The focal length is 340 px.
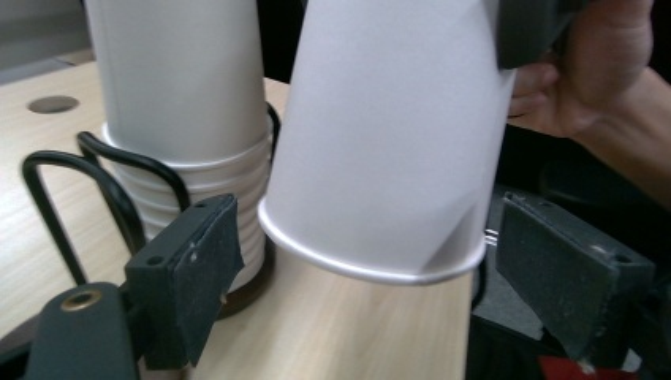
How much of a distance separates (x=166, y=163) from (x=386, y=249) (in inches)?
4.50

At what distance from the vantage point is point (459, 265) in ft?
0.374

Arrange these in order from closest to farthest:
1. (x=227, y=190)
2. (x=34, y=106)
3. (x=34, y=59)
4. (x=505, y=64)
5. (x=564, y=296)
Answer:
(x=564, y=296) < (x=505, y=64) < (x=227, y=190) < (x=34, y=106) < (x=34, y=59)

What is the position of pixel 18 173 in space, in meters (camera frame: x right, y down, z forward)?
(-0.293, -0.015, 0.315)

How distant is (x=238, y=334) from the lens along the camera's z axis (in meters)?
0.229

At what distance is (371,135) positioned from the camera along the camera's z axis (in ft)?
0.324

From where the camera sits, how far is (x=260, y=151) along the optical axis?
0.192m

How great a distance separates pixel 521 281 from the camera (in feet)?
0.253

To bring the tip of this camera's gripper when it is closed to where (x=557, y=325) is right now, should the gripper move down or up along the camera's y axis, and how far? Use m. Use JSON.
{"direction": "down", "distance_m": 0.020}

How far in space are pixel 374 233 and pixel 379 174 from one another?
0.061ft

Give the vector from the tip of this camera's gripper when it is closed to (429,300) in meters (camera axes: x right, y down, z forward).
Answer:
(0.067, 0.083, 0.164)

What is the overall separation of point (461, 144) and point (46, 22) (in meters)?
2.068

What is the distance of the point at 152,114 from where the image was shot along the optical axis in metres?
0.151

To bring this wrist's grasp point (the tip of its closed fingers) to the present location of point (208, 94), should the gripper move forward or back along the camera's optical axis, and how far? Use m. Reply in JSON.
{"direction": "forward", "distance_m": 0.040}

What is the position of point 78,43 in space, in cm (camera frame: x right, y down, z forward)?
(-123.2, -70.3, 163.6)

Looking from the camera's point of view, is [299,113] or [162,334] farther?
[299,113]

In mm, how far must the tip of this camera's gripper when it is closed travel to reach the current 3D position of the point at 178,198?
101

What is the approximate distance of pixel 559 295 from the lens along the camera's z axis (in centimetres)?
6.6

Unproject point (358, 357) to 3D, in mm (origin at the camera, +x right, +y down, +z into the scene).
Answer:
(16, 113, 230)

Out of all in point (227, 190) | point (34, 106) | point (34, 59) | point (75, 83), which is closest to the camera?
point (227, 190)

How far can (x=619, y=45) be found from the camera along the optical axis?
0.150m

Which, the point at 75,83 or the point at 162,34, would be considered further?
the point at 75,83

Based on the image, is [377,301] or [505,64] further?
[377,301]

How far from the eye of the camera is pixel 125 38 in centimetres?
13.7

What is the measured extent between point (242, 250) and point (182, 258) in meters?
0.166

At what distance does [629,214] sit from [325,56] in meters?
0.353

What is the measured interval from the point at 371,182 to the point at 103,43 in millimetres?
129
